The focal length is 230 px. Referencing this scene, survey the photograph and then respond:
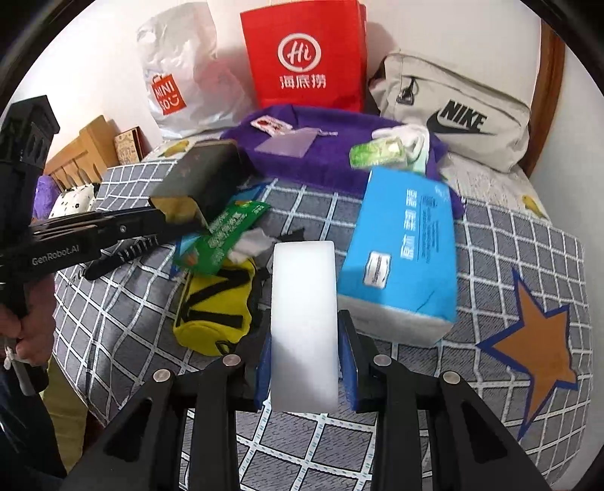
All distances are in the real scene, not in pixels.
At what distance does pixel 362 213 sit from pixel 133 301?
261 mm

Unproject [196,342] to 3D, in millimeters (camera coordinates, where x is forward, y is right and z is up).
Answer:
(166, -91, -69)

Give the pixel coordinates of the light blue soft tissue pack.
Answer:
(404,257)

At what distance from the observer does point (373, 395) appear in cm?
6.2

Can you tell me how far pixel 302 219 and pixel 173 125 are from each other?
432 mm

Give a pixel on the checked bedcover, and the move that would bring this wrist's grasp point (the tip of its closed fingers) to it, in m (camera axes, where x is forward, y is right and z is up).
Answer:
(491, 234), offset (0.094, 0.230, 0.065)

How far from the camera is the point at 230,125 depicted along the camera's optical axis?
436 millimetres

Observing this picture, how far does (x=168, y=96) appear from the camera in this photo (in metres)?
0.335

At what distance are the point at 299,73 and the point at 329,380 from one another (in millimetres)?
485

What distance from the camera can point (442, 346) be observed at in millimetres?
160

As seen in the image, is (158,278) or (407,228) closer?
(407,228)

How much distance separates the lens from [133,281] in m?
0.221

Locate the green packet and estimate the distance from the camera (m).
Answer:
(227, 234), 0.221 m

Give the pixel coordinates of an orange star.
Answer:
(536, 340)

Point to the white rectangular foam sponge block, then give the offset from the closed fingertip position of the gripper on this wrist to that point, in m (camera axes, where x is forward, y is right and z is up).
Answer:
(304, 325), offset (-0.037, -0.002, 0.009)

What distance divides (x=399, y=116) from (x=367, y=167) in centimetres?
18.6

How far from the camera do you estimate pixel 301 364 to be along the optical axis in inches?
3.39

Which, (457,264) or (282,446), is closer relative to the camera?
(282,446)

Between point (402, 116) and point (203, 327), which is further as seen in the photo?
point (402, 116)

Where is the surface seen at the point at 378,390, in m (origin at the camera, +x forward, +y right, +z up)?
(0.065, 0.023, -0.044)

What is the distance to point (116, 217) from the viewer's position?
4.74 inches

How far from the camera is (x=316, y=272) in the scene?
0.330 ft
